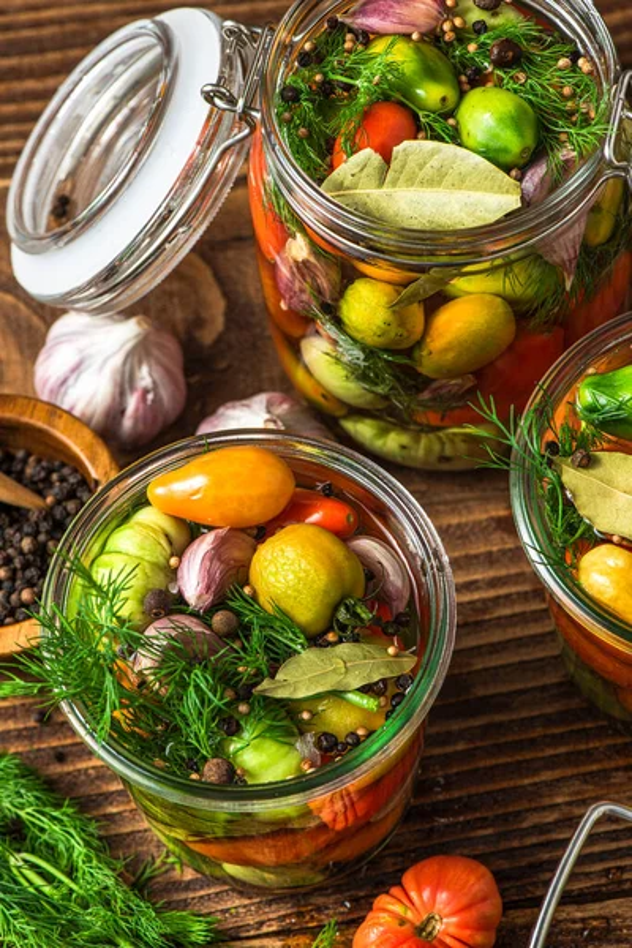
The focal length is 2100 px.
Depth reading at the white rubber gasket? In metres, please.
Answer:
0.616 metres
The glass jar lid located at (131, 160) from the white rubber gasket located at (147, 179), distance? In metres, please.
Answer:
0.008 metres
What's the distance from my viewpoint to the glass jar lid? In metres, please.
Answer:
0.618 metres
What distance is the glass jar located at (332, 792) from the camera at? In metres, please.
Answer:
0.543 metres
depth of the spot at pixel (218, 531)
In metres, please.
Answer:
0.563 metres
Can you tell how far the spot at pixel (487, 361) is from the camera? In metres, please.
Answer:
0.601 metres
